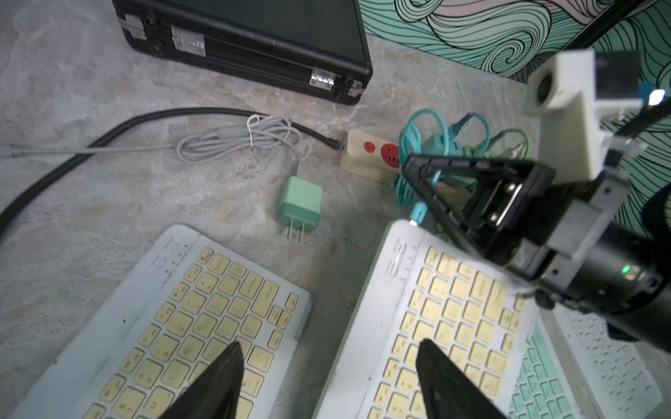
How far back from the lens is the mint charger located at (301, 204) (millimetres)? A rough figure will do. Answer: 242
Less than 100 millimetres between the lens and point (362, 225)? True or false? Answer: False
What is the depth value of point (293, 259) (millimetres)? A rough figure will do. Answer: 248
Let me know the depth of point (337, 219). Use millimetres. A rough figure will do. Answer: 285
